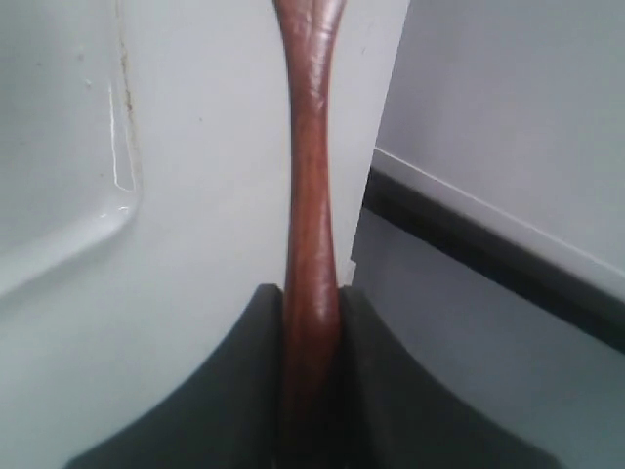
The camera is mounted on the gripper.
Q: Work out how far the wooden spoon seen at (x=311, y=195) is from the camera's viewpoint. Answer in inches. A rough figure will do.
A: approximately 4 in
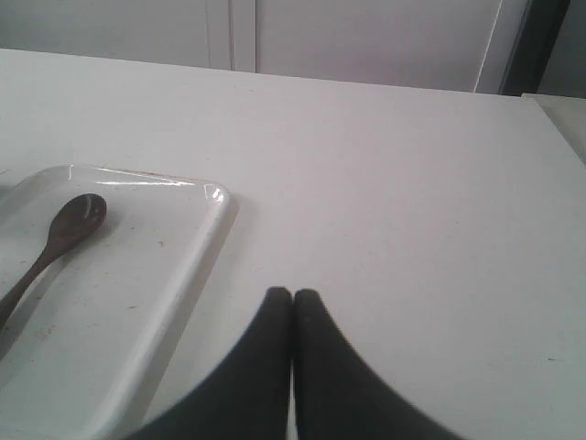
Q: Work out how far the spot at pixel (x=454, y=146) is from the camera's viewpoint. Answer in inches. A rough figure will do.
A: approximately 22 in
